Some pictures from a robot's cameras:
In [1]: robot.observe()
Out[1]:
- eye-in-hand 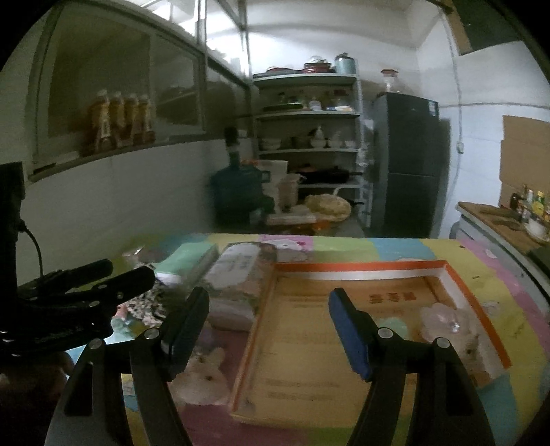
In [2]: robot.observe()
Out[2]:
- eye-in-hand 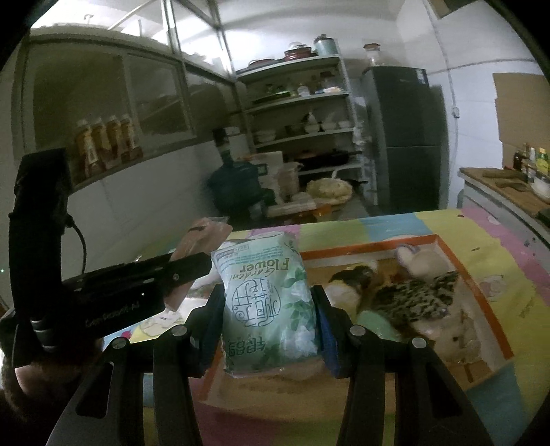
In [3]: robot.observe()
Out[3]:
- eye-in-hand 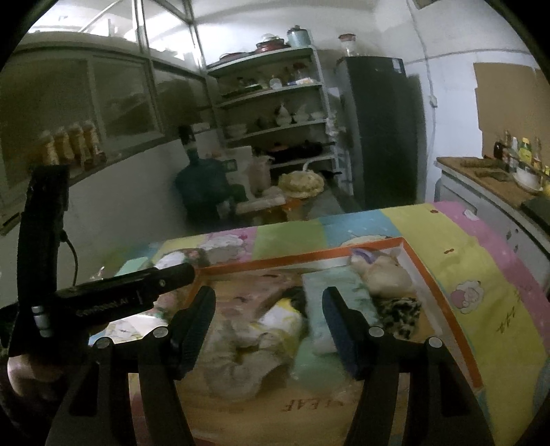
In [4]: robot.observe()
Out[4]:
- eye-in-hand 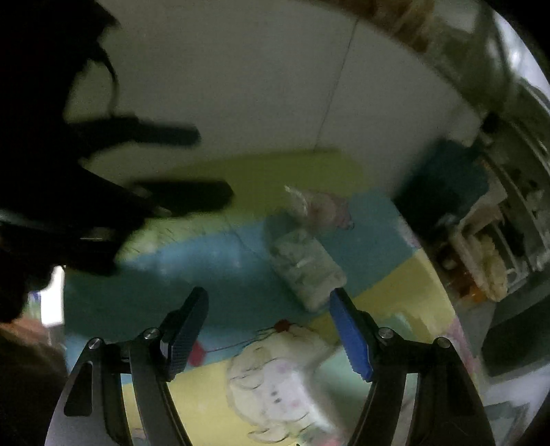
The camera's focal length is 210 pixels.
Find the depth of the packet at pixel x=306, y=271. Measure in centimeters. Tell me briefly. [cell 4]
The packet at pixel x=306, y=271 sits about 19.2 centimetres away.
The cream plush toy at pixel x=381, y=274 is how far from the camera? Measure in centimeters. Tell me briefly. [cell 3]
Around 17.7 centimetres.
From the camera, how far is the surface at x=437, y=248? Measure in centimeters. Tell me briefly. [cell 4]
The depth is 67.5 centimetres.
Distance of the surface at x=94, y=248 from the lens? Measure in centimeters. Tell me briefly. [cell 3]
Roughly 48.5 centimetres.
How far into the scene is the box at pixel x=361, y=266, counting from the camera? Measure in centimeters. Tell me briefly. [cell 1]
Depth: 29.8 centimetres.
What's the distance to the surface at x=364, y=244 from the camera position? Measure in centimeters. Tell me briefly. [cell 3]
It's about 26.5 centimetres away.
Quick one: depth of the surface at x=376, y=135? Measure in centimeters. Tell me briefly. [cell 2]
165.3 centimetres or so.
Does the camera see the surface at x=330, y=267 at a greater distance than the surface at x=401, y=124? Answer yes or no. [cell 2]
no
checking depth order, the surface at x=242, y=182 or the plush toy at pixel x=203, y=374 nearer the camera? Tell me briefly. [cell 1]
The plush toy at pixel x=203, y=374 is closer to the camera.
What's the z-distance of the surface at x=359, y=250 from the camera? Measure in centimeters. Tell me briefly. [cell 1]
Approximately 40.2 centimetres.
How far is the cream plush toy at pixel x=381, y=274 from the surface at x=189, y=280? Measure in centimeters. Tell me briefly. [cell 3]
It comes to 17.4 centimetres.
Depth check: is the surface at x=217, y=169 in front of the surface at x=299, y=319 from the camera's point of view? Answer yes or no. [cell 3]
no
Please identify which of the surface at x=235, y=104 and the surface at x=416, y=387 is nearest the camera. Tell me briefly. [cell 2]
The surface at x=416, y=387.
